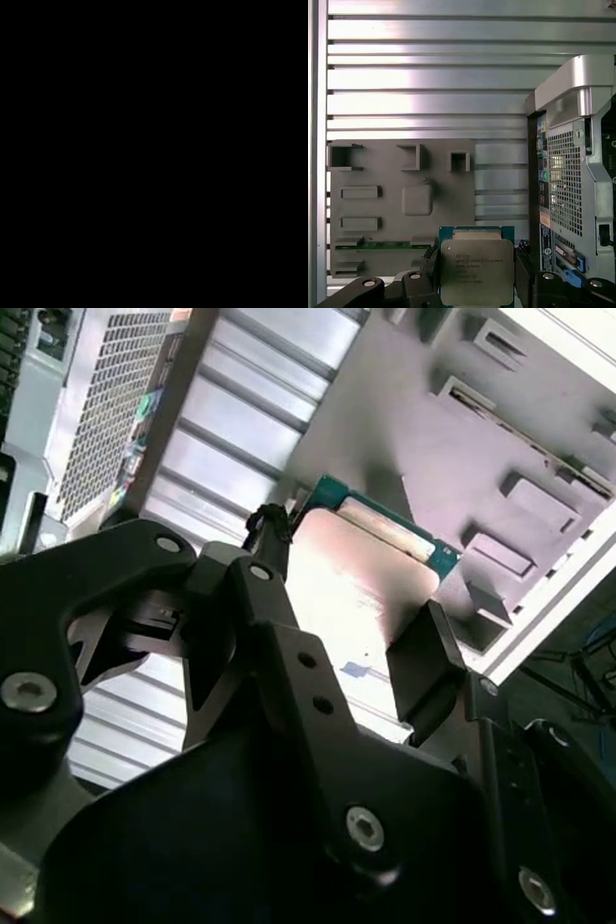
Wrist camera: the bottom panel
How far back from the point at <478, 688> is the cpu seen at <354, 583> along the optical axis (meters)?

My estimate is 0.024 m.

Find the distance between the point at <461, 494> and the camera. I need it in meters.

About 0.372 m from the camera.

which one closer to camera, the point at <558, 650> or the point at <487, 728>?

the point at <487, 728>

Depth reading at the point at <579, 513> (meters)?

Maybe 0.366 m.

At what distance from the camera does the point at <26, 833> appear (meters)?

Estimated at 0.060 m.

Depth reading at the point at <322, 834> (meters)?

0.062 m, roughly.

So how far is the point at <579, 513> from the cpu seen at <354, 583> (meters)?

The distance is about 0.296 m.

